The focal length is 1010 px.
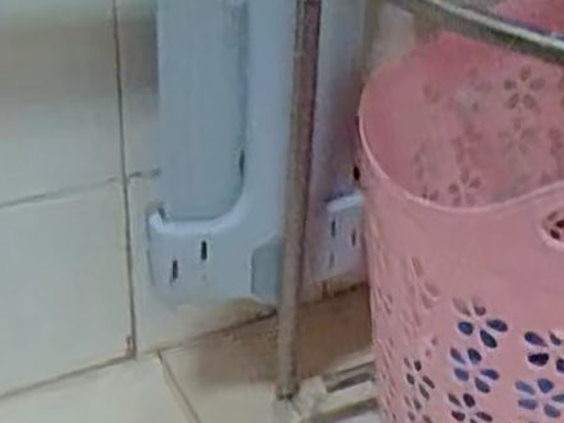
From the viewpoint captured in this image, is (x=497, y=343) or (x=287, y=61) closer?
(x=497, y=343)

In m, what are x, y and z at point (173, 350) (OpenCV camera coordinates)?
(-0.105, 0.136, 1.004)

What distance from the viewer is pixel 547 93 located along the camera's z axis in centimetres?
79.6

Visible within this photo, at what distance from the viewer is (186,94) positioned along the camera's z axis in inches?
31.60

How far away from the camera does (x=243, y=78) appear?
2.574 feet

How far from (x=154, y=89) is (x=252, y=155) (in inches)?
3.71

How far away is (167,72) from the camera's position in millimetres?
786

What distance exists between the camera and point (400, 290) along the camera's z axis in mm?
621

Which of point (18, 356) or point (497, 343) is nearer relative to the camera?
point (497, 343)

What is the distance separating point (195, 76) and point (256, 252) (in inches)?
5.65

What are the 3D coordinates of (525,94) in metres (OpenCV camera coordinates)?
(0.195, -0.094, 0.796)

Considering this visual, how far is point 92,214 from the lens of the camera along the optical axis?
857 millimetres

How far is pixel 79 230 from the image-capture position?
862 millimetres

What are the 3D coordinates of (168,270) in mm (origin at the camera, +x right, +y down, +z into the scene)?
(-88, 46, 804)

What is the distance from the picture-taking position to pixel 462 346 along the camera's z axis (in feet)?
1.97

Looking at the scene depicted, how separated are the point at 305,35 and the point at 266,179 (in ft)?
0.53

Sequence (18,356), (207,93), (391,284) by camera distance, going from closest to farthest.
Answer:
(391,284) → (207,93) → (18,356)

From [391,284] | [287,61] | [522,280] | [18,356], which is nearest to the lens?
[522,280]

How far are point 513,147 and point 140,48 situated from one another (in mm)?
315

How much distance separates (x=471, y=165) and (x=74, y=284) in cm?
35.4

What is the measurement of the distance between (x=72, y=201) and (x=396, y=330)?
32.1 cm

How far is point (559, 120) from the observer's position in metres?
0.82

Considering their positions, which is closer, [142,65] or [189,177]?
[142,65]
